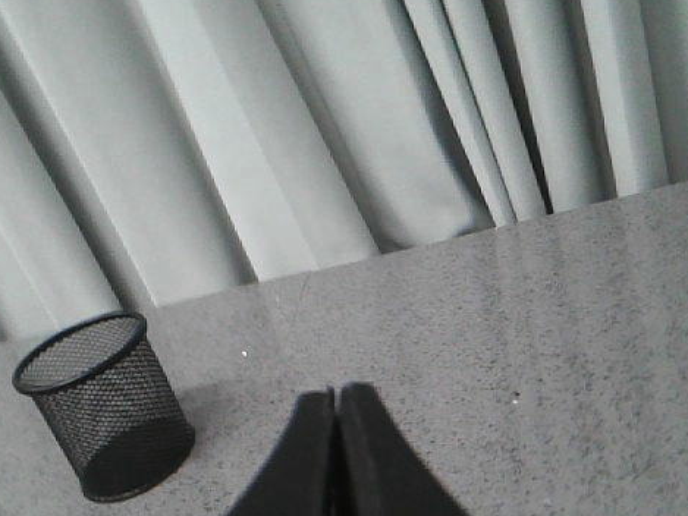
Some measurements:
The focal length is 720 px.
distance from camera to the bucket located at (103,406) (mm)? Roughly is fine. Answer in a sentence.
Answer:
The bucket located at (103,406) lies at roughly 448 millimetres from the camera.
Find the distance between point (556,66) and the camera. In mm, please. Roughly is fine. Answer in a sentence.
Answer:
The range from the camera to point (556,66) is 621 millimetres.
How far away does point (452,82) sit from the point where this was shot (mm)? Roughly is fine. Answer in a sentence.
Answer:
Judging by eye, point (452,82) is 625 millimetres from the camera.
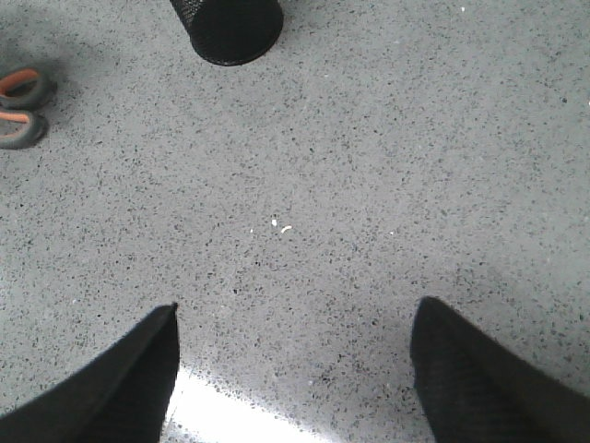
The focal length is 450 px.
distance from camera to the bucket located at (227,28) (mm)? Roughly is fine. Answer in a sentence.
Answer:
The bucket located at (227,28) lies at roughly 365 millimetres from the camera.
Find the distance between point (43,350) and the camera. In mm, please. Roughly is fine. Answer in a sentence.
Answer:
The range from the camera to point (43,350) is 322 millimetres.
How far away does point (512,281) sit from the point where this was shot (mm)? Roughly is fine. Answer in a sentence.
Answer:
Judging by eye, point (512,281) is 288 millimetres from the camera.
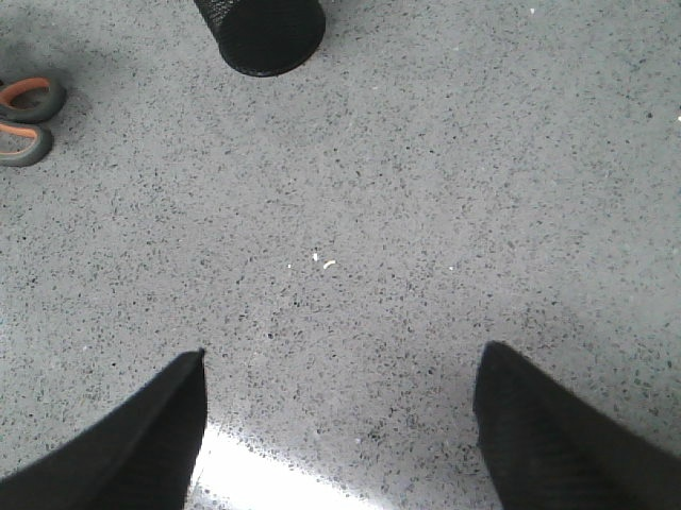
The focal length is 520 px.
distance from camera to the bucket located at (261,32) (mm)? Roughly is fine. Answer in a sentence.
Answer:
The bucket located at (261,32) lies at roughly 369 millimetres from the camera.
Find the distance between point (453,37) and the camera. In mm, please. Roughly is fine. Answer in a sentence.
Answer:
The range from the camera to point (453,37) is 369 millimetres.
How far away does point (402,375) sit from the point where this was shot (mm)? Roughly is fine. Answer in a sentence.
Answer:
Judging by eye, point (402,375) is 295 millimetres from the camera.
